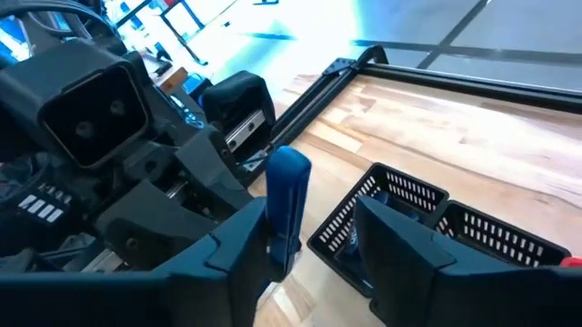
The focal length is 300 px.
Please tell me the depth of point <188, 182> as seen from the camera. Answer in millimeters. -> Around 160 millimeters
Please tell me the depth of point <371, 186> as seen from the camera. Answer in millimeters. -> Around 426 millimeters
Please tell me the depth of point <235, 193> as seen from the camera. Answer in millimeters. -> Around 145 millimeters
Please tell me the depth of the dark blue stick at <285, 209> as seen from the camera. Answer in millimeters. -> Around 89 millimeters
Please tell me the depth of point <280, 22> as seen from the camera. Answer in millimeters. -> Around 3834 millimeters
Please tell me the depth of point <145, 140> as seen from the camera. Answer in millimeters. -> Around 165 millimeters
